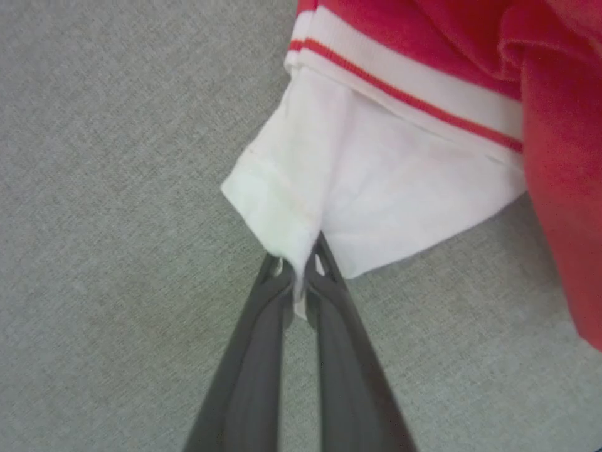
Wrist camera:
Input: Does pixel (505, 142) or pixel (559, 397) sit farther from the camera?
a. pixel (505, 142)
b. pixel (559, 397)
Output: b. pixel (559, 397)
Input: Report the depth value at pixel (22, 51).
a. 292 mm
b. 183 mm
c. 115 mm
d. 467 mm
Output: c. 115 mm
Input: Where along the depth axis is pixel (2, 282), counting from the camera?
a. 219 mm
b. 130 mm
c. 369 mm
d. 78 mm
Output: b. 130 mm
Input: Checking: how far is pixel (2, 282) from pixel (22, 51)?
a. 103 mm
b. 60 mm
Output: a. 103 mm
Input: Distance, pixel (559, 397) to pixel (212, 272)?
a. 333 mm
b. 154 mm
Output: b. 154 mm
